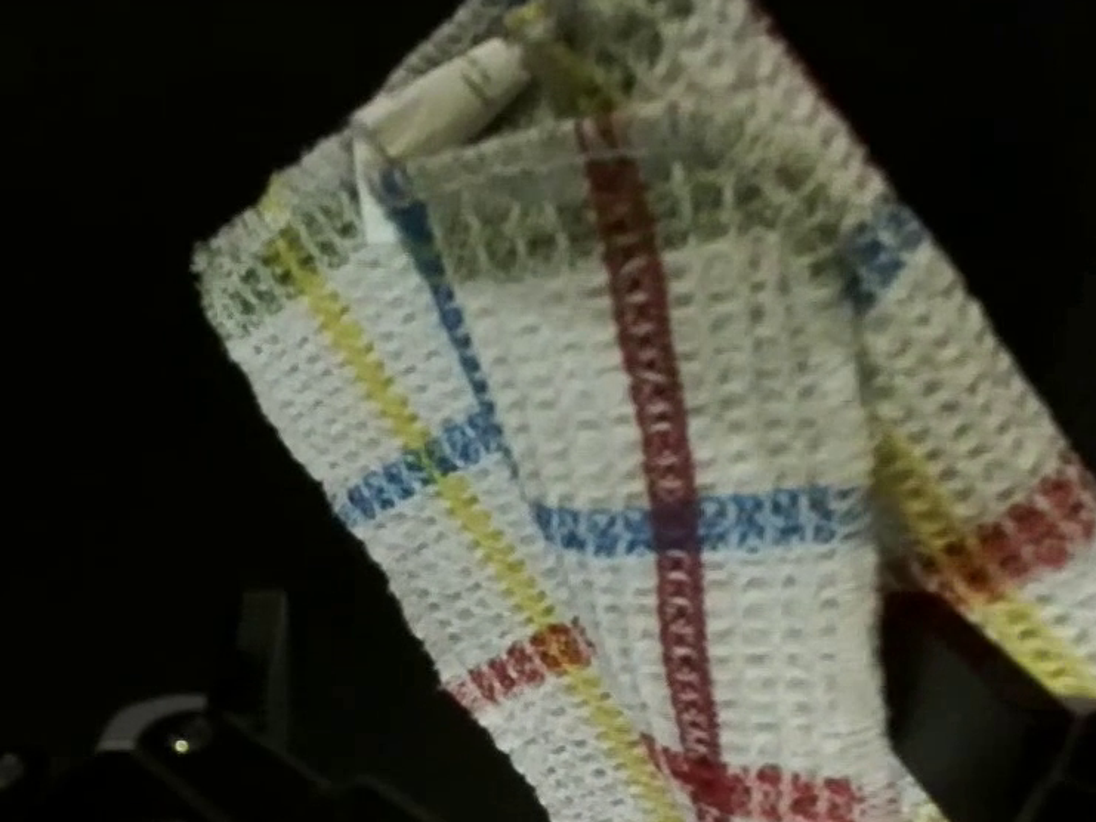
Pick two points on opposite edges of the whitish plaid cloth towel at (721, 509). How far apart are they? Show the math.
True size ≈ 11.5 cm
Endpoints: (456, 700), (985, 321)
Size in the image = √((985 - 456)² + (700 - 321)²) = 651 px
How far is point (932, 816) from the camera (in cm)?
18.4
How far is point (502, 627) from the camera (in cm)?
20.6
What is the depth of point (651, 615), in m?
0.173
